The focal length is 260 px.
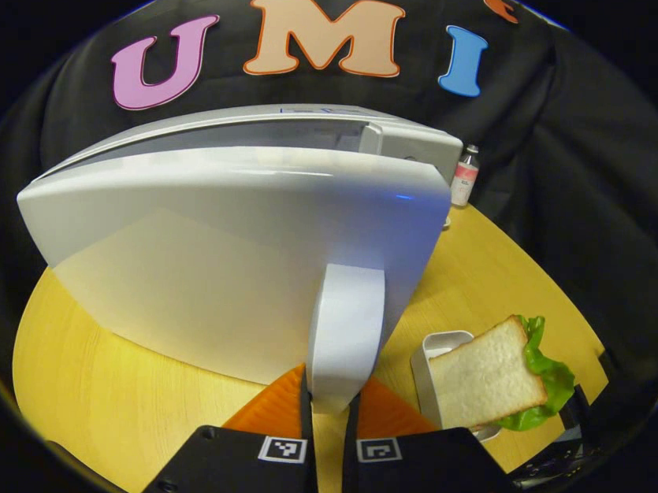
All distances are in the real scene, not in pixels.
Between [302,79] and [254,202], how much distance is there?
21.28 inches

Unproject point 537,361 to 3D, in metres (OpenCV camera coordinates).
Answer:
(0.170, 0.101, 0.130)

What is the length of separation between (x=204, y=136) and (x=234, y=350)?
0.179m

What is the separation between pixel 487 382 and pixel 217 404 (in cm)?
26.3

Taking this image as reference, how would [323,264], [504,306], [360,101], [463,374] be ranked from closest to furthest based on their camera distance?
[323,264], [463,374], [504,306], [360,101]

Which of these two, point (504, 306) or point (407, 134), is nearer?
point (407, 134)

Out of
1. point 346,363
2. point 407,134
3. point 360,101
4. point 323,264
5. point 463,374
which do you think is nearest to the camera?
point 346,363

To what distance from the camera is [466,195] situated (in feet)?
1.650

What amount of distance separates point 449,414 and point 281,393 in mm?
180

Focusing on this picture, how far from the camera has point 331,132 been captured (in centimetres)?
16.9

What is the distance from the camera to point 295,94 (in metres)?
0.470

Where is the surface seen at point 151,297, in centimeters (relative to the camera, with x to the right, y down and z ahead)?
(-12.3, 3.7, 14.0)

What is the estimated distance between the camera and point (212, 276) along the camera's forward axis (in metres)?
0.119

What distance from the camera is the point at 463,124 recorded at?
1.781 ft

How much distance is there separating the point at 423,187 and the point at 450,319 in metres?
0.293

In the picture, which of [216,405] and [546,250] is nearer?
[216,405]

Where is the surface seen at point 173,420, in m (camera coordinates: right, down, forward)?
(-0.163, 0.198, 0.159)

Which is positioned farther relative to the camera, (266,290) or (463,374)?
(463,374)

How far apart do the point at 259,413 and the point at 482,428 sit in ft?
0.735

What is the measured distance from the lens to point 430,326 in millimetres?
295

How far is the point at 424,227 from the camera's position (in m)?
0.087

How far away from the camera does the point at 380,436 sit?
68mm

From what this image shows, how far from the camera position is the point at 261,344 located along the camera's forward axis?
0.149m
